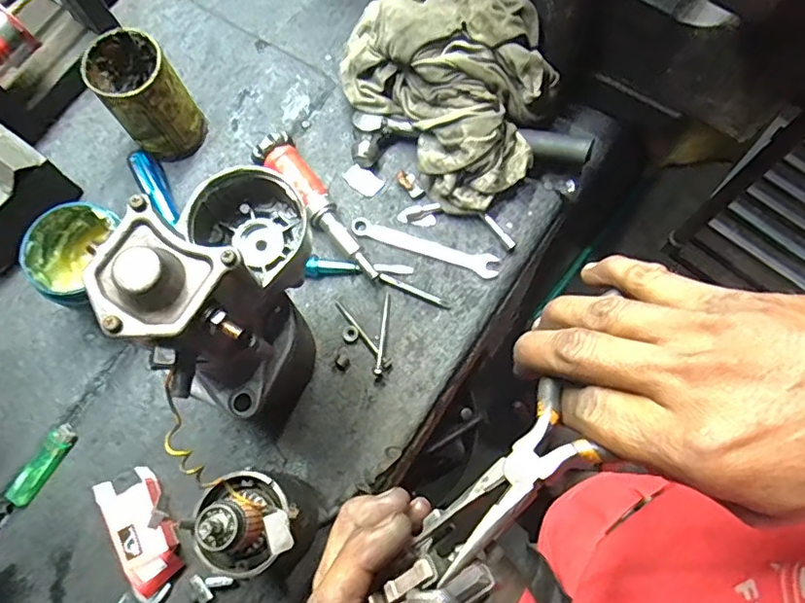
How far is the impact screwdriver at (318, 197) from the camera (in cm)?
56.9
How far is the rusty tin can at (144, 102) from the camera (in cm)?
56.4
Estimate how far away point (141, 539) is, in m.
0.48
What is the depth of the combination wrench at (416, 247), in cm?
57.2
